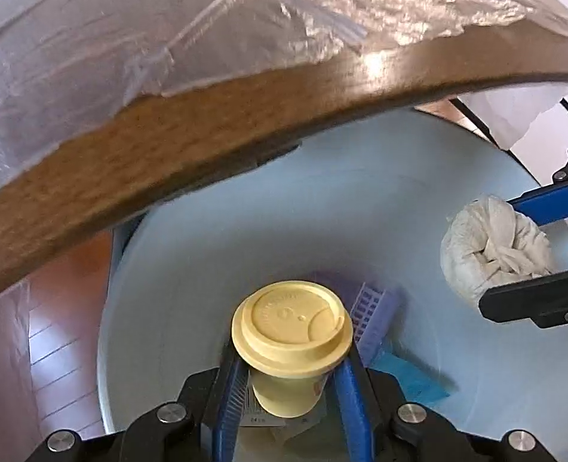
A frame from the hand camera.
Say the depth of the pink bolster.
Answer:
no pink bolster in view
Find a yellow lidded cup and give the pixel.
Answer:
[290, 347]
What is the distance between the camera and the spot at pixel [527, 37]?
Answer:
0.154 m
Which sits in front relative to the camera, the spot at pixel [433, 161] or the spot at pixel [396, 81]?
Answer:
the spot at pixel [396, 81]
